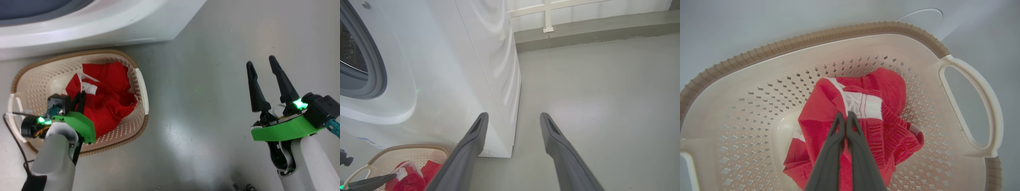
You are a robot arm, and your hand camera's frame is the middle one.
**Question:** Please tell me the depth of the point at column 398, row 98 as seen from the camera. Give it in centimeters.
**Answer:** Around 28.0 centimeters.

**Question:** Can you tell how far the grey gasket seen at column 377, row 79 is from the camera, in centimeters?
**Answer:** Around 24.3 centimeters.

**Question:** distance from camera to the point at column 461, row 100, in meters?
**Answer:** Around 0.230 meters.

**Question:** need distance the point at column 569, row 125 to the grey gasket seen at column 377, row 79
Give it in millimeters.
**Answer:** Around 541 millimeters.

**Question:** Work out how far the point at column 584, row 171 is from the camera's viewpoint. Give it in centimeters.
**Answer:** Around 5.9 centimeters.

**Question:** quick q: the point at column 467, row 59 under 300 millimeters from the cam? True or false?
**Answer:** True.

